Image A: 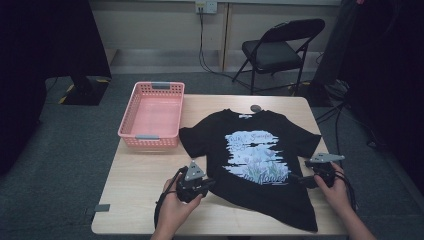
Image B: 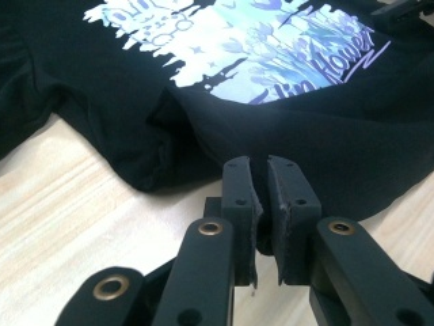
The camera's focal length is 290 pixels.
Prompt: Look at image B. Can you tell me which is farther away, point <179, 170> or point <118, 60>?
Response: Point <118, 60>

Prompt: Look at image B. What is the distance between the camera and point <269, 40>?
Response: ~26.7cm

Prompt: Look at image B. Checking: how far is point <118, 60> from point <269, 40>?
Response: ~13.4cm

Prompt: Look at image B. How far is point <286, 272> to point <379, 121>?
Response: ~18.6cm

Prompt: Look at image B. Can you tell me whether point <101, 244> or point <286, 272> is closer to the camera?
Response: Point <286, 272>

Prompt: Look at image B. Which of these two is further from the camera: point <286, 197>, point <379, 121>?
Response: Point <379, 121>

